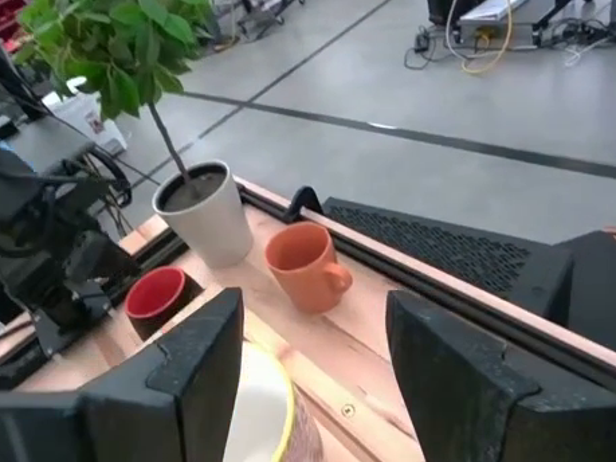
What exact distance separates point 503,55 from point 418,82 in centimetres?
53.2

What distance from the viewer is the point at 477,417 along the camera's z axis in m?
0.068

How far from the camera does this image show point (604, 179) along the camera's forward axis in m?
1.822

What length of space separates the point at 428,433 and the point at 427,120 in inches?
102.75

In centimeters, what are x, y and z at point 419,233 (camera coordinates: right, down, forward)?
(25.3, 0.5, 102.7)

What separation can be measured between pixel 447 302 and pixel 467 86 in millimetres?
2454

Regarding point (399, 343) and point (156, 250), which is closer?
point (399, 343)

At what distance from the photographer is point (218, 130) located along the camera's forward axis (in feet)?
10.593

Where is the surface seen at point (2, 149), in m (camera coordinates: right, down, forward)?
(-0.300, -0.080, 0.400)

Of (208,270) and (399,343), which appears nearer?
(399,343)

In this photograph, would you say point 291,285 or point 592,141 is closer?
point 291,285

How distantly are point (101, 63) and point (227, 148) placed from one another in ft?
8.418

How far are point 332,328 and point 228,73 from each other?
158.38 inches

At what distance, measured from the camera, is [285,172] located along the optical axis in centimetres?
255.2

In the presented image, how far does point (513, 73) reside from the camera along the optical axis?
8.620 ft

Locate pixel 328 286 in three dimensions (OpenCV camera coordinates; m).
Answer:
(0.024, 0.070, 0.554)

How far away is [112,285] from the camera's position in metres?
0.747

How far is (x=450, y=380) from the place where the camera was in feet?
0.247

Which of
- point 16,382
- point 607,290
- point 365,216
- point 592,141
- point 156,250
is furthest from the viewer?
point 592,141

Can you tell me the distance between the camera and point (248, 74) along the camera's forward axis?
3.945 m

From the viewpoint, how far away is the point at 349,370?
0.516 metres

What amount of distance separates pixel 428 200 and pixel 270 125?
1.447 metres

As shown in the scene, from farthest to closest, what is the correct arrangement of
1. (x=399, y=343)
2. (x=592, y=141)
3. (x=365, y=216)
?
(x=592, y=141), (x=365, y=216), (x=399, y=343)
